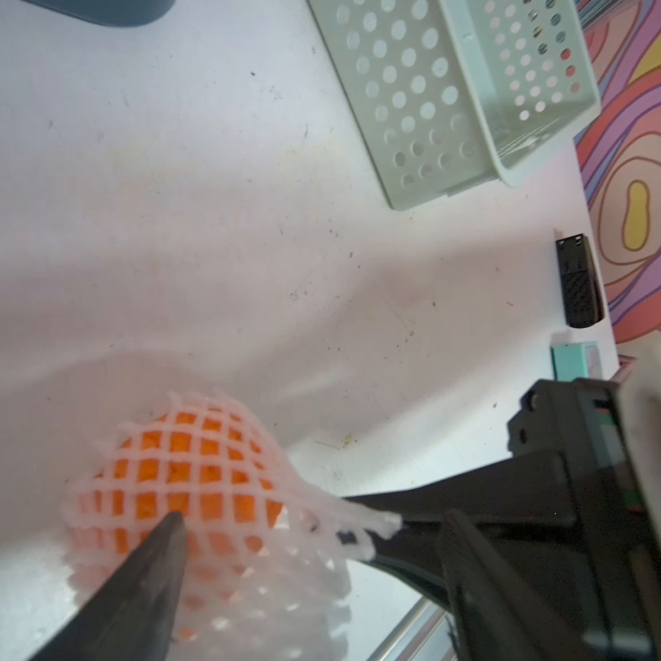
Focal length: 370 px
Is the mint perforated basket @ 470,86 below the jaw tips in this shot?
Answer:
no
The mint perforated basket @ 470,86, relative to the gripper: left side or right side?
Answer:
right
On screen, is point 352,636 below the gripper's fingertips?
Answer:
yes
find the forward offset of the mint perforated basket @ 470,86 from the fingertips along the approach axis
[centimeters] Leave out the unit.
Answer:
16.3
